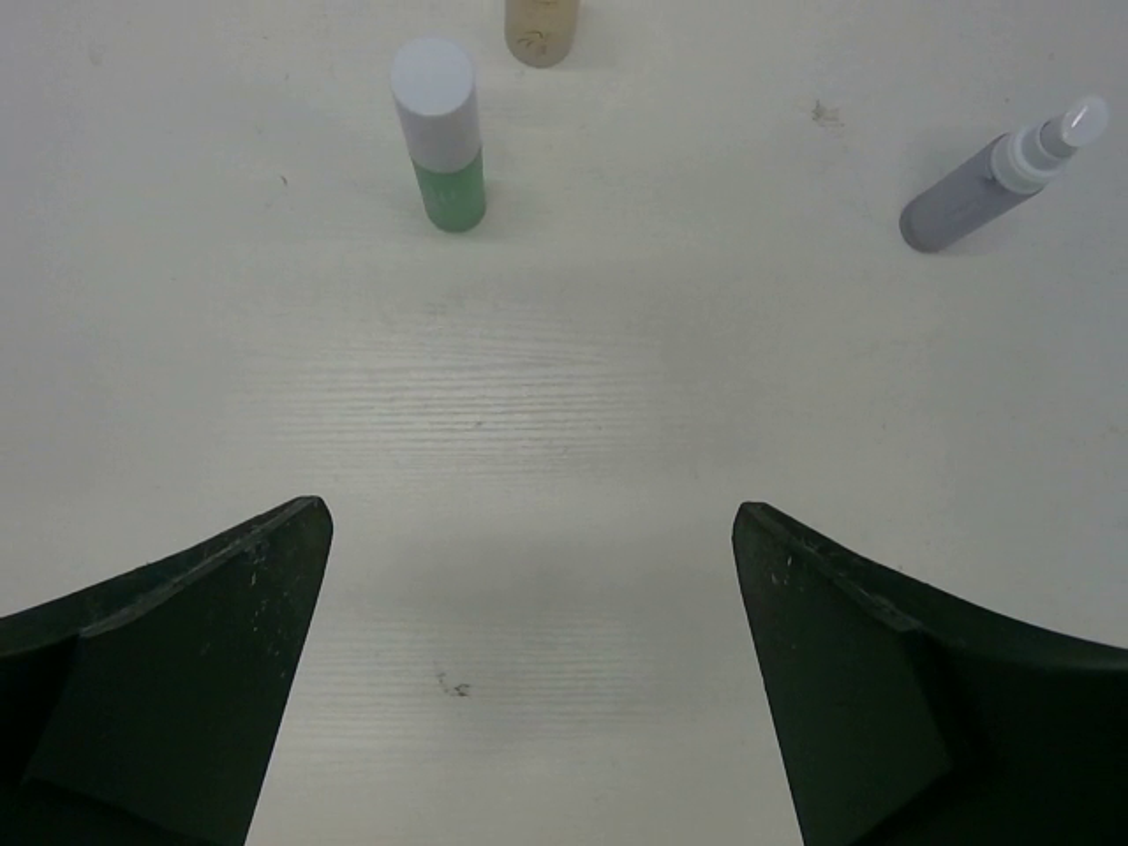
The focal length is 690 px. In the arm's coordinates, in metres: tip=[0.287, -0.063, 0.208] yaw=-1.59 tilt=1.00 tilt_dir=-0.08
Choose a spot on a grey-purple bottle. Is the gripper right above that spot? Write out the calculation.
Grey-purple bottle: at (1016, 166)
Where the gripper would land: (507, 511)
Gap right in the image: about 0.210 m
Gap up in the image: about 0.147 m
Image right, in the arm's axes = (cos(yaw), sin(yaw)) = (cos(-1.59), sin(-1.59)) = (-0.019, -1.000)
Image up, in the arm's axes = (-sin(yaw), cos(yaw)) = (1.000, -0.019)
Move = gap right * image right + gap up * image up = 0.210 * (-0.019, -1.000) + 0.147 * (1.000, -0.019) = (0.143, -0.213) m
New position = tip + move = (0.287, -0.063) + (0.143, -0.213) = (0.430, -0.276) m
Length of the move = sqrt(0.143^2 + (-0.213)^2) = 0.257 m
Lined up (within 0.02 m)? 0.257 >= 0.02, so no
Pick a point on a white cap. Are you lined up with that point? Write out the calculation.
White cap: at (432, 69)
Where the gripper would land: (507, 511)
Gap right in the image: about -0.032 m
Gap up in the image: about 0.151 m
Image right, in the arm's axes = (cos(yaw), sin(yaw)) = (cos(-1.59), sin(-1.59)) = (-0.019, -1.000)
Image up, in the arm's axes = (-sin(yaw), cos(yaw)) = (1.000, -0.019)
Move = gap right * image right + gap up * image up = -0.032 * (-0.019, -1.000) + 0.151 * (1.000, -0.019) = (0.152, 0.029) m
New position = tip + move = (0.287, -0.063) + (0.152, 0.029) = (0.439, -0.034) m
Length of the move = sqrt(0.152^2 + 0.029^2) = 0.155 m
Lined up (within 0.02 m)? 0.155 >= 0.02, so no
